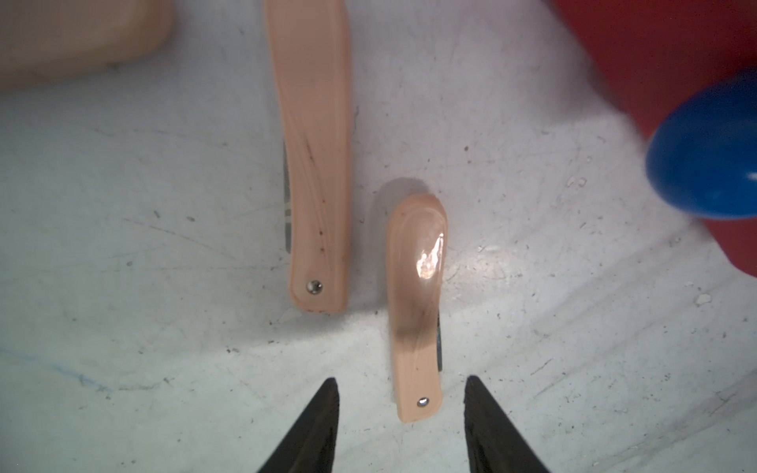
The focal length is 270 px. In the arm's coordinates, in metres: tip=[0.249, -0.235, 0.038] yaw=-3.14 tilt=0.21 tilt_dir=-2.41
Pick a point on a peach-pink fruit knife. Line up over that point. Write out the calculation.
Peach-pink fruit knife: pixel (416, 295)
Going straight down, the gripper lands at: (381, 341)
Gap right in the image ≈ 0.012 m
Gap up in the image ≈ 0.026 m
Image right, in the arm's axes = (cos(yaw), sin(yaw)) = (cos(-3.14), sin(-3.14)) = (-1.000, -0.002)
Image up, in the arm's axes = (-sin(yaw), cos(yaw)) = (0.002, -1.000)
Move = gap right * image right + gap up * image up = 0.012 * (-1.000, -0.002) + 0.026 * (0.002, -1.000) = (-0.012, -0.026) m
New position = tip + move = (0.249, -0.235) + (-0.012, -0.026) = (0.237, -0.261) m
Distance to move = sqrt((-0.012)^2 + (-0.026)^2) = 0.029 m
Lined up before the move (within 0.02 m)? 0.029 >= 0.02, so no
